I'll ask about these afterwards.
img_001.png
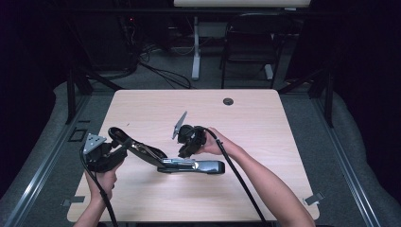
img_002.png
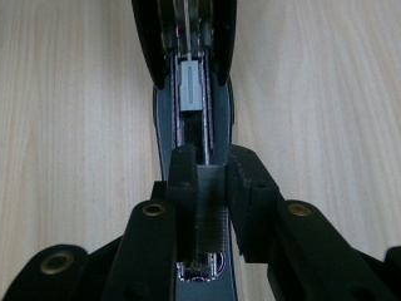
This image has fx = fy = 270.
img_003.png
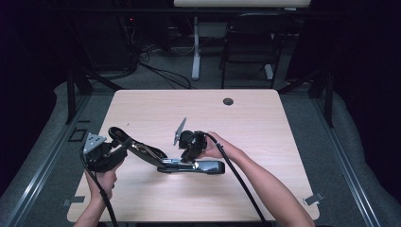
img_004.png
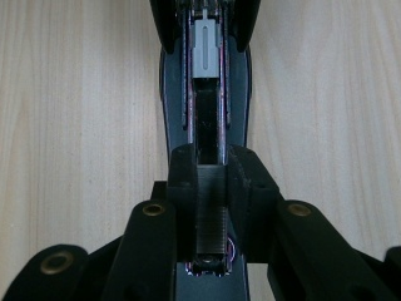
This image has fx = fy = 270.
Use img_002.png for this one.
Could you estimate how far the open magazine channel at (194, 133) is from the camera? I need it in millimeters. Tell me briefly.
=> Depth: 154 mm.
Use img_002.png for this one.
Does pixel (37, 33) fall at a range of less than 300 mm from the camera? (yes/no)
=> yes
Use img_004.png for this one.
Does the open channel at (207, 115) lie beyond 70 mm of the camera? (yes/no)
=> yes
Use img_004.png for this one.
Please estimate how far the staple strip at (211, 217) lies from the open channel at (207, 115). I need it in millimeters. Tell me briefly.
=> That's roughly 46 mm.
